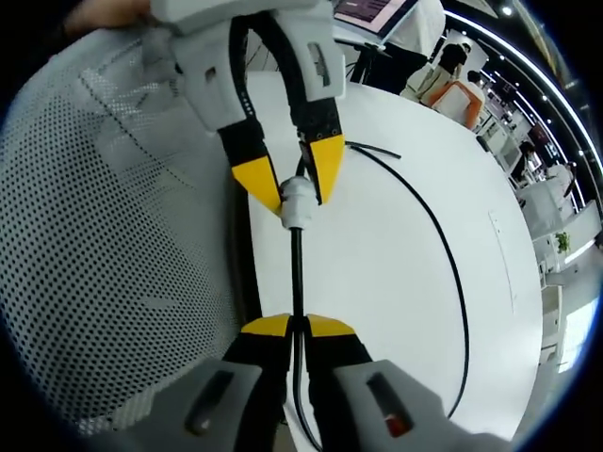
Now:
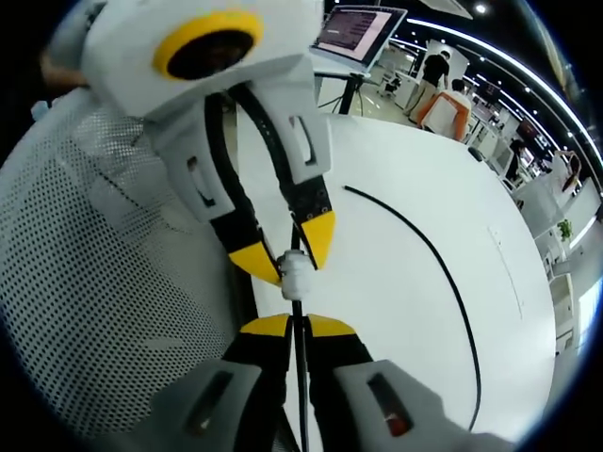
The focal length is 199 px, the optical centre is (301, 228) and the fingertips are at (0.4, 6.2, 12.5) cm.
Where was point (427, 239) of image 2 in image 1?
[431, 211]
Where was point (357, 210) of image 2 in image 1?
[363, 171]
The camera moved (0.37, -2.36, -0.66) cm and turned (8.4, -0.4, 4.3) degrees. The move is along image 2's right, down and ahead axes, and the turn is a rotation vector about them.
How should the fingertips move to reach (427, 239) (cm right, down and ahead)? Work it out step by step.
Same point in image 1: (431, 211)
Lens distortion: too large to triangulate
Estimated depth ≈ 28.8 cm
Right of the camera ≈ 21.2 cm
Down from the camera ≈ 1.9 cm
Offset = (right, down, depth) - fingertips = (21.2, 1.9, 28.8) - (0.4, 6.2, 12.5) = (20.8, -4.3, 16.3) cm
Would closing now pinch that exact spot? no
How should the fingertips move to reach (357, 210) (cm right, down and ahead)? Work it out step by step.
Same point in image 1: (363, 171)
Lens distortion: too large to triangulate
Estimated depth ≈ 29.5 cm
Right of the camera ≈ 8.5 cm
Down from the camera ≈ -2.7 cm
Offset = (right, down, depth) - fingertips = (8.5, -2.7, 29.5) - (0.4, 6.2, 12.5) = (8.1, -8.9, 17.0) cm
Would closing now pinch that exact spot? no
